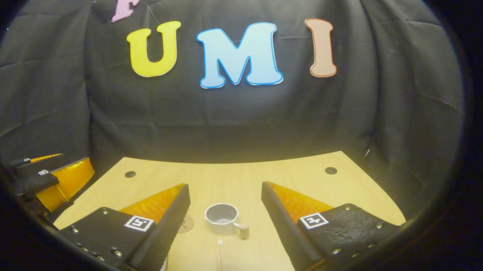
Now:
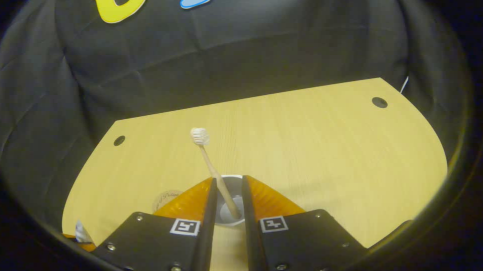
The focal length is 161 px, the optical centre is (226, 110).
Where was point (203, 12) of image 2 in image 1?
[215, 94]
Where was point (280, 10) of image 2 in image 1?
[270, 103]
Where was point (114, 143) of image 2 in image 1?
[125, 175]
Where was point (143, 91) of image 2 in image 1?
[153, 141]
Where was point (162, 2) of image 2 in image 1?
[186, 73]
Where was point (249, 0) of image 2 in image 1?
[250, 92]
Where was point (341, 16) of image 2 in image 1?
[316, 105]
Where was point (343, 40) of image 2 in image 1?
[314, 124]
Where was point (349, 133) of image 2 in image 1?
[301, 192]
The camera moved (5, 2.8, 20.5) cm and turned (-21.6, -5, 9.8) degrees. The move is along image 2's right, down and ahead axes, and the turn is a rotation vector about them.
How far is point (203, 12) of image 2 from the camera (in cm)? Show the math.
Match in image 1: (215, 94)
Lens distortion: too large to triangulate
Depth by eye ≈ 40.3 cm
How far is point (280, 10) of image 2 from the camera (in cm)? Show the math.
Match in image 1: (270, 103)
Lens distortion: too large to triangulate
Depth by eye ≈ 36.5 cm
